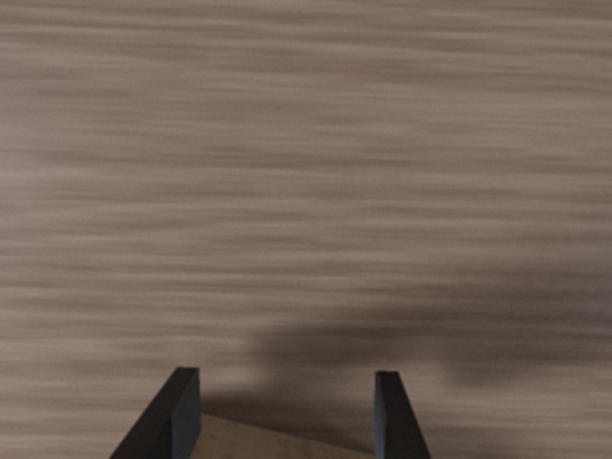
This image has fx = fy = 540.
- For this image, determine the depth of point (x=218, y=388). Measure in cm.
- approximately 15.5 centimetres
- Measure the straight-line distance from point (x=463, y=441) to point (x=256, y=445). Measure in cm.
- approximately 6.1 centimetres
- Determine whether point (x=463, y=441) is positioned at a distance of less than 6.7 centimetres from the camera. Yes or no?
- no
